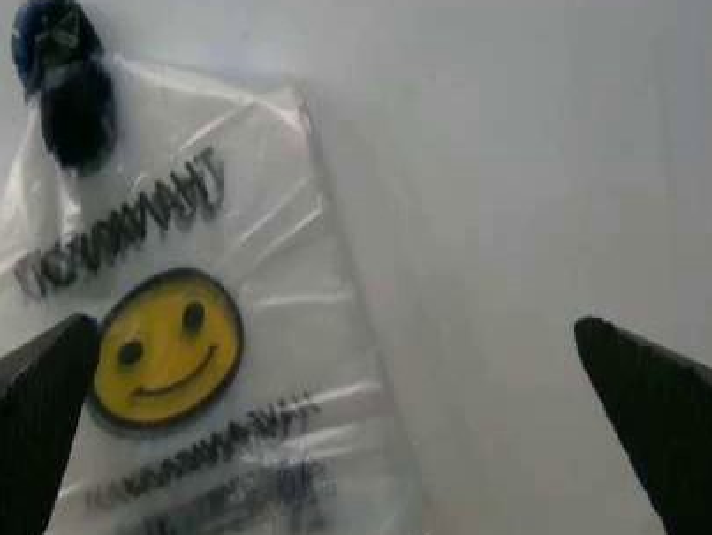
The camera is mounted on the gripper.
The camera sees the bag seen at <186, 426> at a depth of 17.4 inches.
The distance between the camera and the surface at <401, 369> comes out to 18.4 inches.
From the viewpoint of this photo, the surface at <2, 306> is 16.2 inches away.
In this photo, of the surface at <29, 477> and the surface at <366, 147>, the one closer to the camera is the surface at <29, 477>.
